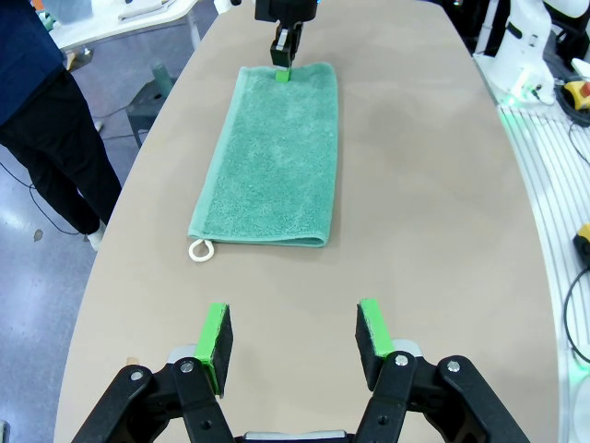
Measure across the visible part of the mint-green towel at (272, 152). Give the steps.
Physical size ≈ 17.5 cm
Edges: (216, 147), (336, 158)
Apparent size = sqrt((336 - 216)^2 + (158 - 147)^2) = 121 px
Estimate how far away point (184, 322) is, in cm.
35.1
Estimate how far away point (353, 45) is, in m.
0.600
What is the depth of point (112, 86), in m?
2.163
